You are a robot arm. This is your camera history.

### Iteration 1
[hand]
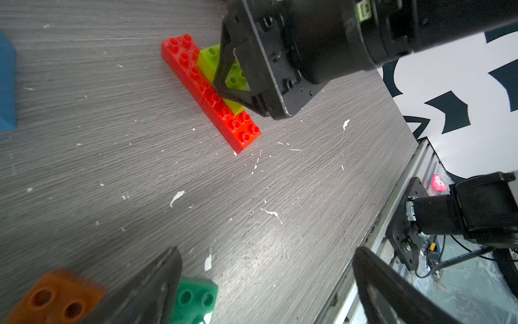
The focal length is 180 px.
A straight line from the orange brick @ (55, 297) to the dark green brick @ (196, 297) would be 7.6 cm long.
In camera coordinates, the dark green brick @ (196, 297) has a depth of 13.1 cm.

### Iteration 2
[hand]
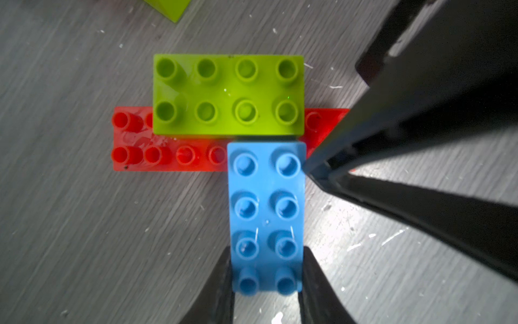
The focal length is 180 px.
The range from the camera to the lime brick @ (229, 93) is 7.4 cm.
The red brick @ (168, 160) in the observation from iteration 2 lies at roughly 9.0 cm from the camera.
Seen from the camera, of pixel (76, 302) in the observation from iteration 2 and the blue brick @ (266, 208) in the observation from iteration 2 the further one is pixel (76, 302) in the observation from iteration 2.
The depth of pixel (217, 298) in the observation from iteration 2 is 6.2 cm.
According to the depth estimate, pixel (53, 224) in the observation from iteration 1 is 11.9 cm from the camera.
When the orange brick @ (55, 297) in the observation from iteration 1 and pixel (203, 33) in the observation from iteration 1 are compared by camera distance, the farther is pixel (203, 33) in the observation from iteration 1.
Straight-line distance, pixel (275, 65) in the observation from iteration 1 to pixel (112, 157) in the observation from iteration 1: 14.4 cm.
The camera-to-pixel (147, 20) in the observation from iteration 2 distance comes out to 11.3 cm.
